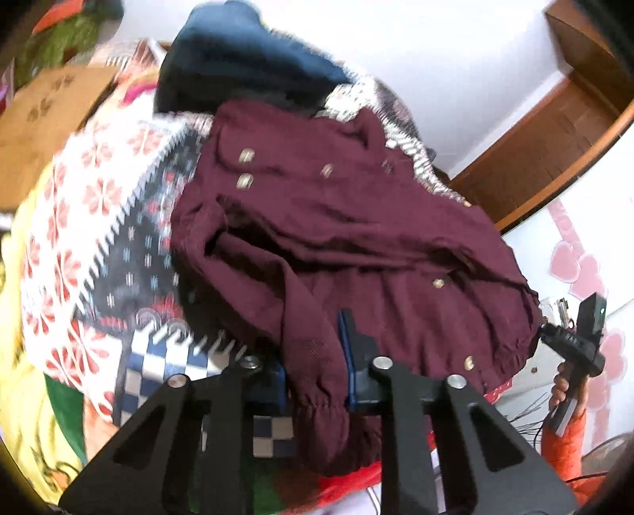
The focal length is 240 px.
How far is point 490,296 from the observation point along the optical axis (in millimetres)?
242

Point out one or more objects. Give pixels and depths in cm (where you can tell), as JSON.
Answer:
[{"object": "maroon jacket", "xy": [349, 238], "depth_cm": 19.6}, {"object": "dark blue garment", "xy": [246, 63], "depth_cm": 21.1}, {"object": "white bedspread", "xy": [91, 206]}]

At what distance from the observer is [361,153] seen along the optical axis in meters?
0.33

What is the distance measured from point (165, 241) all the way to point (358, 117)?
0.34m

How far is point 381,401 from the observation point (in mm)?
66

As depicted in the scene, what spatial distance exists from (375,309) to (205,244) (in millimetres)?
132

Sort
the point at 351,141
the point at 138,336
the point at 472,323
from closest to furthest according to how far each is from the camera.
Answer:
the point at 138,336, the point at 472,323, the point at 351,141

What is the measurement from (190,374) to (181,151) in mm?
214

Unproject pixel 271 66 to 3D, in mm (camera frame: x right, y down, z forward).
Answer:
(-57, -226, 223)

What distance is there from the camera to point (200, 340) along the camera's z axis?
0.485ft

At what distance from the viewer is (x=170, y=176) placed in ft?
0.62

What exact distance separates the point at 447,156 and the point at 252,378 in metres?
2.41

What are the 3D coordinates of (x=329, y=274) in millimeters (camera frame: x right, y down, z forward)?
(9, 16, 197)

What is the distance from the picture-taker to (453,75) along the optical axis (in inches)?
45.46

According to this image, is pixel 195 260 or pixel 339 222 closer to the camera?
pixel 195 260

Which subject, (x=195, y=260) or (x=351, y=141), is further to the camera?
(x=351, y=141)

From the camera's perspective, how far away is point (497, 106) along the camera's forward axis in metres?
1.33

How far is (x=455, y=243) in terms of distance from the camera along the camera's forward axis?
0.785 ft
